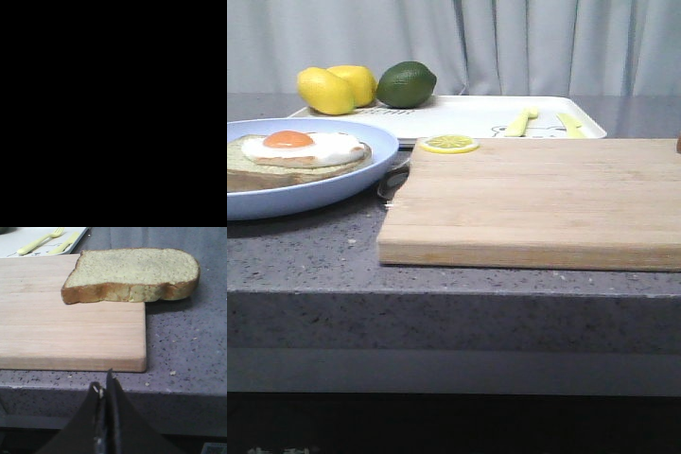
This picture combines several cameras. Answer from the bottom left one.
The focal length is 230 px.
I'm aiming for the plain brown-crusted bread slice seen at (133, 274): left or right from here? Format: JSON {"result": "right"}
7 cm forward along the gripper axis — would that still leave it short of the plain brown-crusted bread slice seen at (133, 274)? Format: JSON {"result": true}
